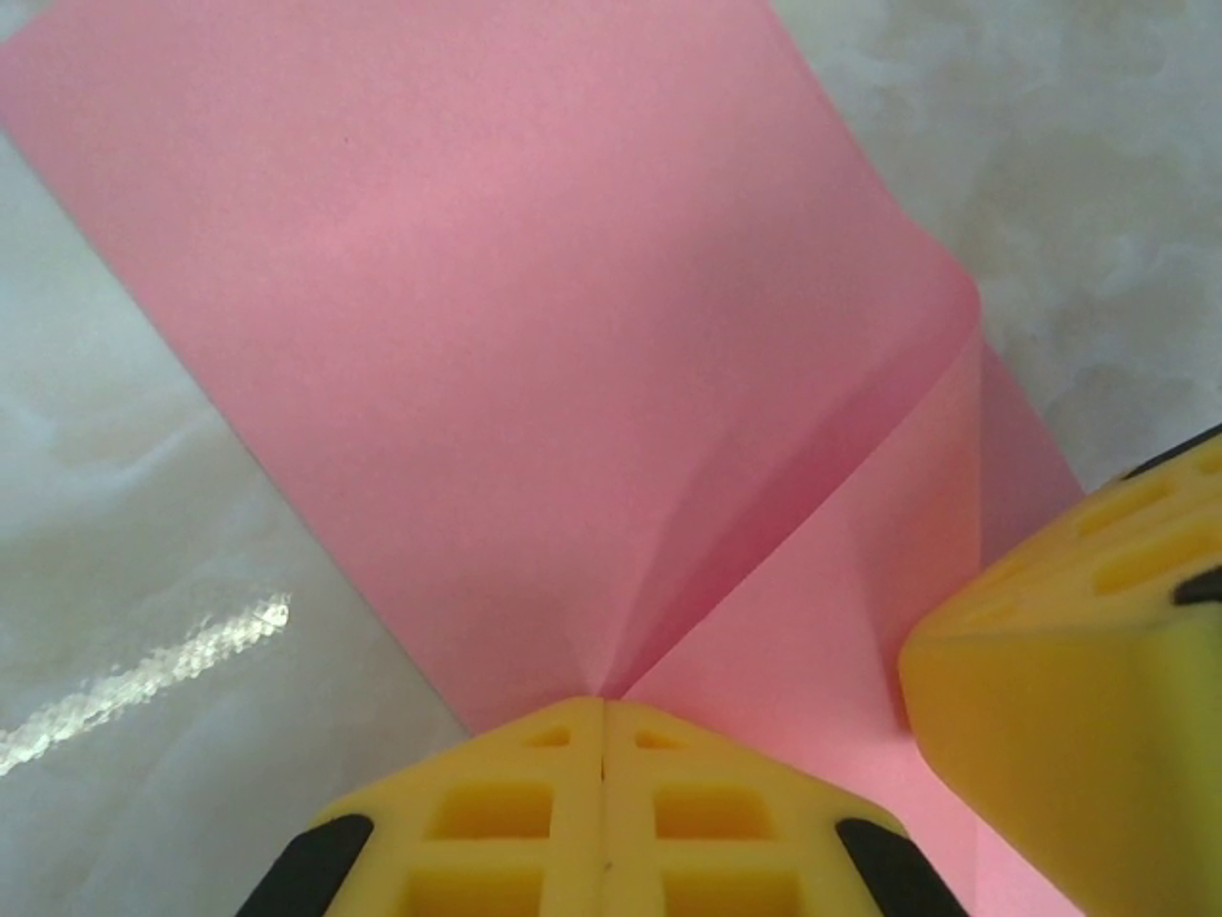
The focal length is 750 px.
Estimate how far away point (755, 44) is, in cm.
11.0
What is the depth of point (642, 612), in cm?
10.0
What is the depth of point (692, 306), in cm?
10.4
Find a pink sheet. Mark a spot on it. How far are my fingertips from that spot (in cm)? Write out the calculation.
Where the fingertips would meet: at (605, 739), depth ≈ 9.4 cm
Pink sheet: at (548, 287), depth ≈ 9.9 cm
Ahead = object depth - fingertip depth = 9.9 - 9.4 = 0.5 cm
Right of the fingertips ≈ -0.7 cm
Down from the fingertips ≈ -5.7 cm
Distance = sqrt(ahead^2 + right^2 + down^2) = sqrt(0.5^2 + (-0.7)^2 + (-5.7)^2) = 5.8 cm
